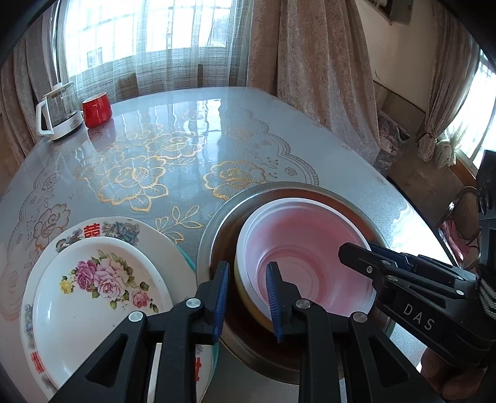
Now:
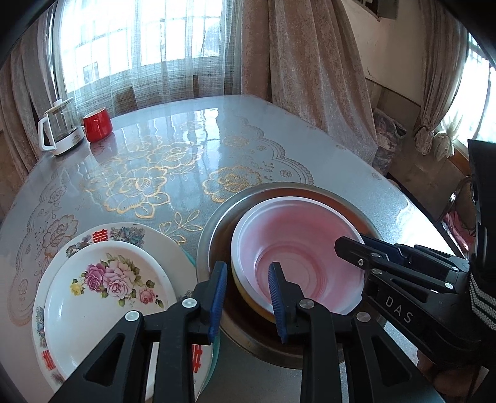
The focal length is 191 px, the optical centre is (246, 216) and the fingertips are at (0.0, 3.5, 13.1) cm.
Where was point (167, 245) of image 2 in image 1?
[162, 244]
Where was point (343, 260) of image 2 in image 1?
[347, 267]
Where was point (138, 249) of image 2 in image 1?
[131, 247]
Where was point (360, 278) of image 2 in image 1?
[368, 286]
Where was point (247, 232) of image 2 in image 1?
[253, 233]
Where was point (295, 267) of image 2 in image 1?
[298, 271]
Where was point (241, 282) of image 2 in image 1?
[244, 286]
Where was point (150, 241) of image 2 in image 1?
[145, 239]
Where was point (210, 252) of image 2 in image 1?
[212, 252]
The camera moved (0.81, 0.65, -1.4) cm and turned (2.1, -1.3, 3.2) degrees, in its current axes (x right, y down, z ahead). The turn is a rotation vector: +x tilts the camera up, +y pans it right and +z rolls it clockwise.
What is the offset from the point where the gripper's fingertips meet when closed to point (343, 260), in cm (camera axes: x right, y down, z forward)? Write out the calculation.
Same point in image 1: (347, 267)
Lens distortion: too large to triangulate
Depth ~ 15.3 cm
Right of the camera ~ 8.8 cm
Down from the camera ~ 3.9 cm
From the fingertips = (right, down, depth) - fingertips = (8.8, 3.9, 15.3) - (0.0, 3.5, 13.1) = (8.8, 0.4, 2.2) cm
If I closed now, would that point be between the fingertips? no
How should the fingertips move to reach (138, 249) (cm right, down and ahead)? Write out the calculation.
Same point in image 1: (131, 247)
Lens distortion: too large to triangulate
Depth ~ 14.9 cm
Right of the camera ~ -9.6 cm
Down from the camera ~ 2.9 cm
From the fingertips = (right, down, depth) - fingertips = (-9.6, 2.9, 14.9) - (0.0, 3.5, 13.1) = (-9.6, -0.6, 1.8) cm
If I closed now, would that point be between the fingertips? no
